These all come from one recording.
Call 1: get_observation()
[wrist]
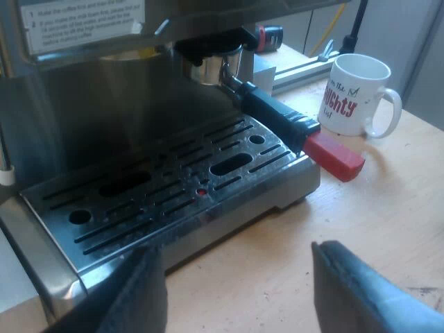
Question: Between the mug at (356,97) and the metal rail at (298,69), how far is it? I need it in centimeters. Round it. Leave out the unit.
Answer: 17

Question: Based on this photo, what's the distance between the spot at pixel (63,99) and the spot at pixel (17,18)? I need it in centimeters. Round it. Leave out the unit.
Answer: 17

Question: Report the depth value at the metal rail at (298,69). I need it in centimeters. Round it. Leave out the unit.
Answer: 74

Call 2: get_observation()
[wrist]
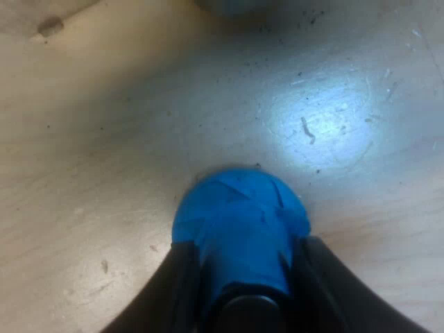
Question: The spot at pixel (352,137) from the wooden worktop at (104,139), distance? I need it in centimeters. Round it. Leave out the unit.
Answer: 9

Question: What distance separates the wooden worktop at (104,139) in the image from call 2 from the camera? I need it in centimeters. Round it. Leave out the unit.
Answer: 15

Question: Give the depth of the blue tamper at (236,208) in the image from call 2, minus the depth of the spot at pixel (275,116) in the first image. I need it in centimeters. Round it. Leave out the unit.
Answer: -22

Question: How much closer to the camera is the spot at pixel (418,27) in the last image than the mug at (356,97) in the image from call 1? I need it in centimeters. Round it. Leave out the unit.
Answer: 45

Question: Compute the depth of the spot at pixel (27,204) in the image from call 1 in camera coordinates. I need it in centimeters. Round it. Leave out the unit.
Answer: 38

